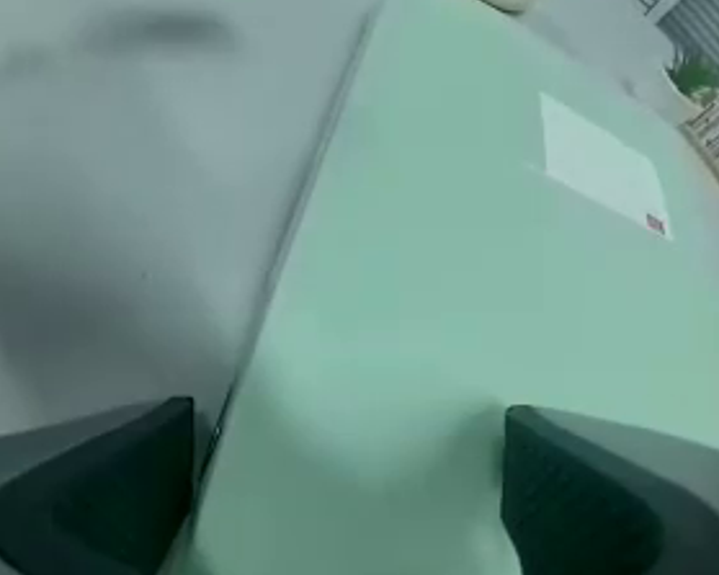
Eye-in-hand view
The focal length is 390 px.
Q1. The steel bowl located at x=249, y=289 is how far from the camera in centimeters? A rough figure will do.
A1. No steel bowl in view, so I can't say.

Q2. How far does the camera sit from the folder located at x=485, y=269 in centimeters? A rough figure will do.
A2. roughly 12 cm

Q3. From where the camera stands, is the spot at x=240, y=243 or the spot at x=163, y=449 closer?
A3. the spot at x=163, y=449

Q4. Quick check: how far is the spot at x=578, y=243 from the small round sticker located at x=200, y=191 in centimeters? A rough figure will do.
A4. I can't see the small round sticker here.

